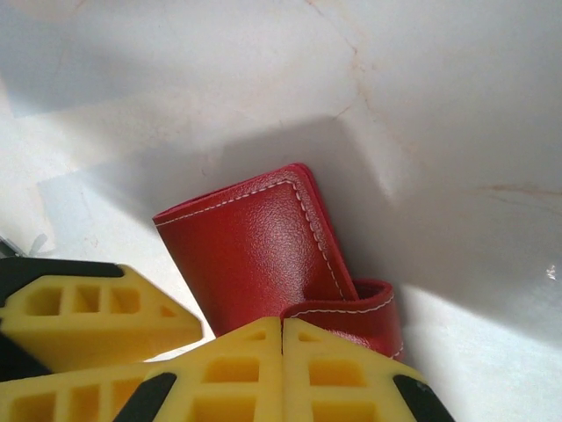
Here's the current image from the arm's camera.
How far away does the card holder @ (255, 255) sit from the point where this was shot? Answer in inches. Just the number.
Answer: 4
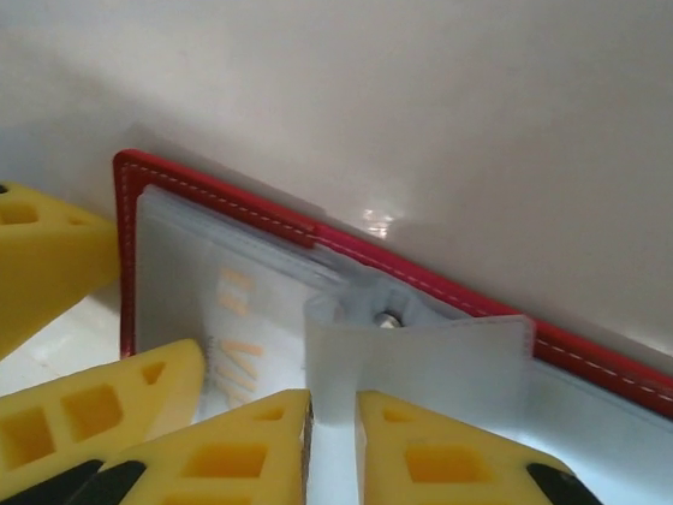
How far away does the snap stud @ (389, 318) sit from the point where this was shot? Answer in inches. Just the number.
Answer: 4
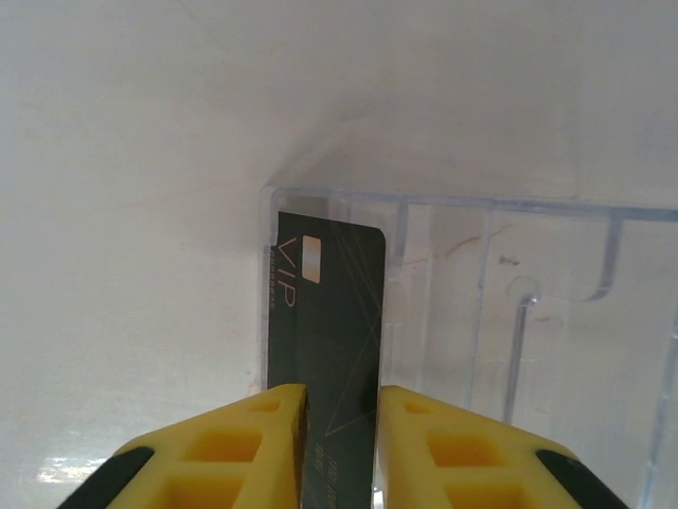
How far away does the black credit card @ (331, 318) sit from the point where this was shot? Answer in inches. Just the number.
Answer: 4
